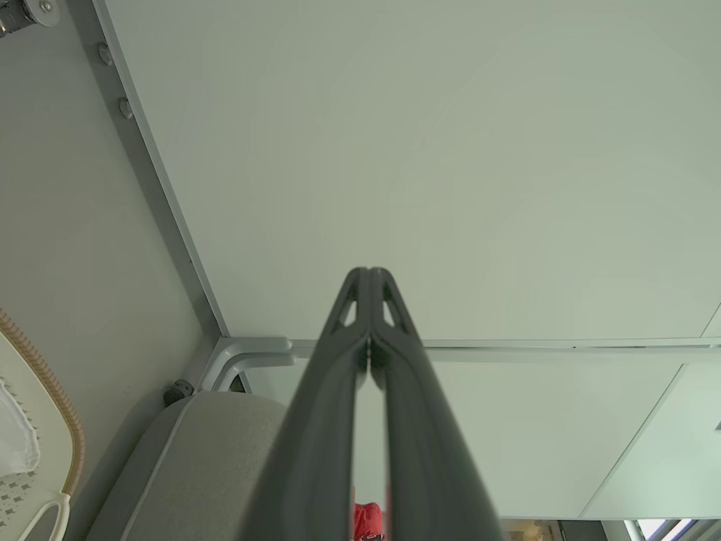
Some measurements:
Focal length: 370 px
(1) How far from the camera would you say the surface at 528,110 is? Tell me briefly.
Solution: The camera is separated from the surface at 528,110 by 57.2 cm.
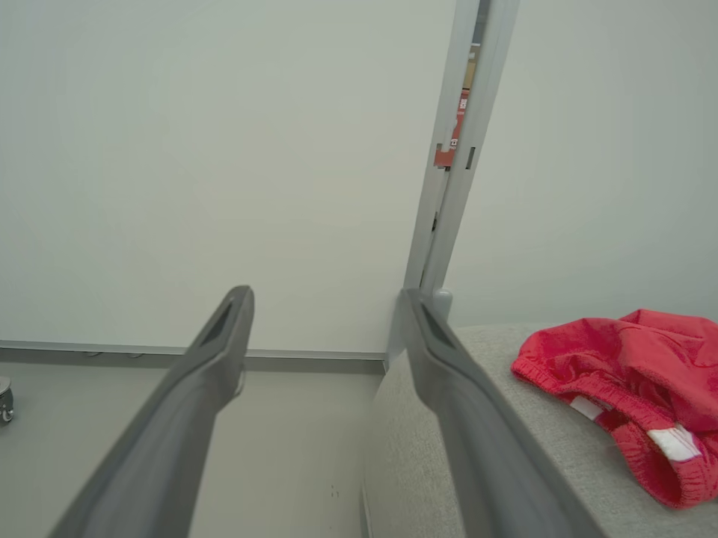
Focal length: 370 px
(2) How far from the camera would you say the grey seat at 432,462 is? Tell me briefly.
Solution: The camera is separated from the grey seat at 432,462 by 32.7 cm.
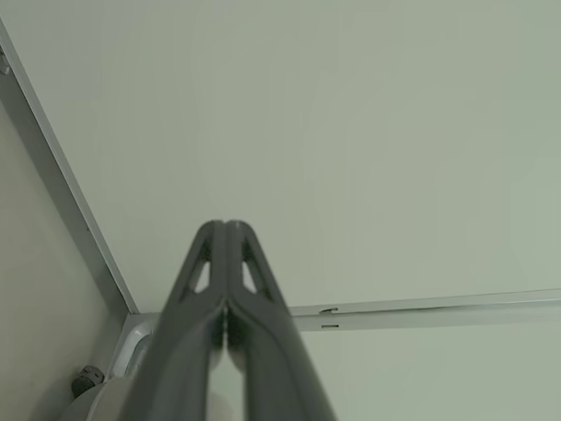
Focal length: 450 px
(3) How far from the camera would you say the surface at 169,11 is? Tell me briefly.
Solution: The camera is separated from the surface at 169,11 by 59.1 cm.
